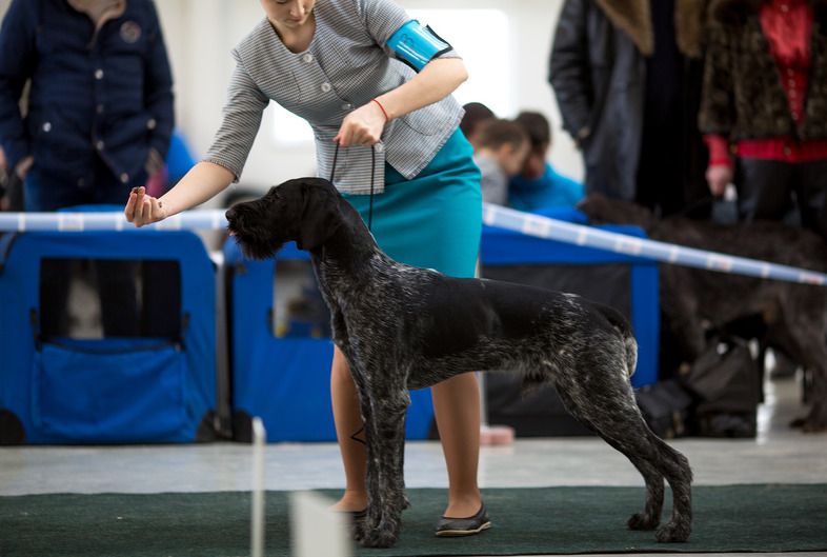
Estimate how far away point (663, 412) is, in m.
8.92
